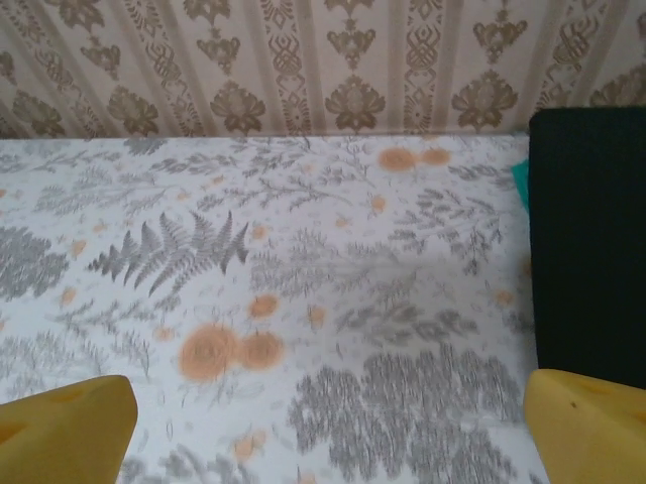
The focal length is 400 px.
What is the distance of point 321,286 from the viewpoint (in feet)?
1.08

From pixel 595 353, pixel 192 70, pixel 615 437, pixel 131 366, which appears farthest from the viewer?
pixel 192 70

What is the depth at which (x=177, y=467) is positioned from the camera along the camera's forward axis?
0.26m

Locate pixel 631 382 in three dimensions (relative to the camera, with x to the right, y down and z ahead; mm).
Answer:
(185, 86, 236)

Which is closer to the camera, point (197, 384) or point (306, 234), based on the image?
point (197, 384)

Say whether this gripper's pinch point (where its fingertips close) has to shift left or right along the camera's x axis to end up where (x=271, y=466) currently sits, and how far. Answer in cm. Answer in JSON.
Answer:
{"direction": "left", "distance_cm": 3.6}

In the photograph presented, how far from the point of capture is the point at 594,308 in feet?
0.85

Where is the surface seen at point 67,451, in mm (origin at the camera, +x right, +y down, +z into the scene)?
(-47, 38, 71)

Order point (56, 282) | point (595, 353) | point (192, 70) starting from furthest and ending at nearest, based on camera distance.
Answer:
1. point (192, 70)
2. point (56, 282)
3. point (595, 353)

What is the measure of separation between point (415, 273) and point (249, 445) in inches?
7.03

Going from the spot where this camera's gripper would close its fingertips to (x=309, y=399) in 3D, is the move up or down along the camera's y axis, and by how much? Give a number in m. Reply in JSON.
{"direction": "down", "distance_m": 0.074}

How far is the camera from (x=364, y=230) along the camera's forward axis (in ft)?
1.19

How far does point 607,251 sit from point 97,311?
0.40 meters

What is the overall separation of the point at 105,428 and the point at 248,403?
0.21m

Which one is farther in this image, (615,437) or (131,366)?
(131,366)

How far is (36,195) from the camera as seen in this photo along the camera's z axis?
44.9 centimetres

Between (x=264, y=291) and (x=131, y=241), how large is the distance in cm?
15.6

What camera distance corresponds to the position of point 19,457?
0.198 ft

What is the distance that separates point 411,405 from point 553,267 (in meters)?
0.14

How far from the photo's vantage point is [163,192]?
16.84 inches

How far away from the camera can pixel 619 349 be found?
0.802 feet

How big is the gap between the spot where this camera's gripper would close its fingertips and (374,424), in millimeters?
188

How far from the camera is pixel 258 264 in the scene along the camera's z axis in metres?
0.35

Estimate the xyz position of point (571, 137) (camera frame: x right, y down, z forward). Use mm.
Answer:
(204, -86, 323)

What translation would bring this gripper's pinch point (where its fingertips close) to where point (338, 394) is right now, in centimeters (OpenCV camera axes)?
(0.8, 7.1, 17.9)

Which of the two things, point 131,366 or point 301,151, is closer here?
point 131,366
